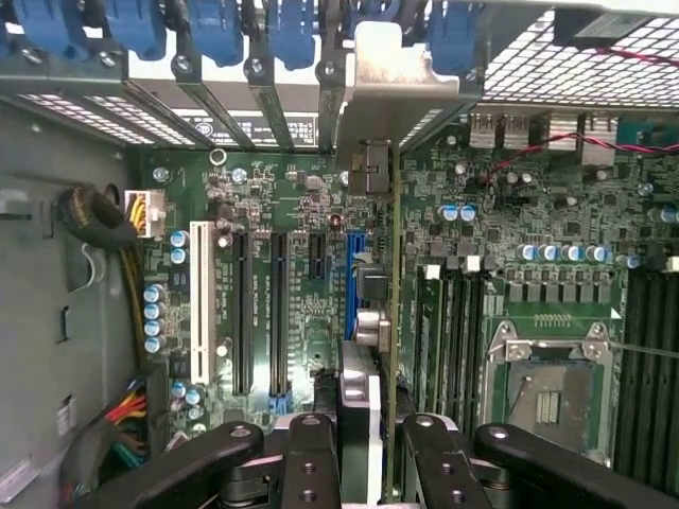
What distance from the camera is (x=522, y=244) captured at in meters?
0.23

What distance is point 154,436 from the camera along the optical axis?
21.4 cm

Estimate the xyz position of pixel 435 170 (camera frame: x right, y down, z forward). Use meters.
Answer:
(0.053, -0.049, 0.229)

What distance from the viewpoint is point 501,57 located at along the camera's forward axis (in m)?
0.14

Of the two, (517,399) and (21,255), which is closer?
(21,255)

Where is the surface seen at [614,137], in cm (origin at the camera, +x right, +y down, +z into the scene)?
(13.6, -6.0, 20.3)

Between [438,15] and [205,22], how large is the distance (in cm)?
5.7

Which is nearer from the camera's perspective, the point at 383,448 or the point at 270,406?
the point at 383,448

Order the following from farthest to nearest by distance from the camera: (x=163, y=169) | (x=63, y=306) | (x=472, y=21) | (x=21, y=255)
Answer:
(x=163, y=169) → (x=63, y=306) → (x=21, y=255) → (x=472, y=21)

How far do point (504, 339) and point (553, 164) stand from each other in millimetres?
101

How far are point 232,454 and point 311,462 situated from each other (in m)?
0.02

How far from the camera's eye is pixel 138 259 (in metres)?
0.22

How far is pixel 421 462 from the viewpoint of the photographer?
0.09 meters

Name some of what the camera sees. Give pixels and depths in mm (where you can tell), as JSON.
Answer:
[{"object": "motherboard", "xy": [297, 212], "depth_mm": 228}, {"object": "gpu", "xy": [372, 319]}]

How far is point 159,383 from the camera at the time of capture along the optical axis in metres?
0.22

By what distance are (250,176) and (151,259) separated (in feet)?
0.23

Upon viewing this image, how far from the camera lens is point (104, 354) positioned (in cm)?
20.1

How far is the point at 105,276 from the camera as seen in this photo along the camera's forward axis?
0.661ft
